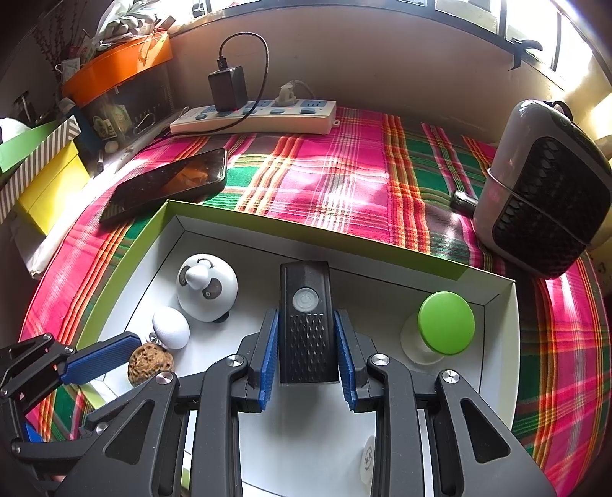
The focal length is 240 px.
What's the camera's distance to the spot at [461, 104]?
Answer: About 274 mm from the camera.
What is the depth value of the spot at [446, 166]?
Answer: Estimated at 228 mm.
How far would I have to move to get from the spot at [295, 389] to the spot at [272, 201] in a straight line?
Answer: approx 142 mm
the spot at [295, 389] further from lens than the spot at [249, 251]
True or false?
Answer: False.
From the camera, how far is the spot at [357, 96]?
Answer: About 338 mm.
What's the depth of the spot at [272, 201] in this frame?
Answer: Somewhere near 190 mm.
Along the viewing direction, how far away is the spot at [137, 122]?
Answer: That's 330 mm.
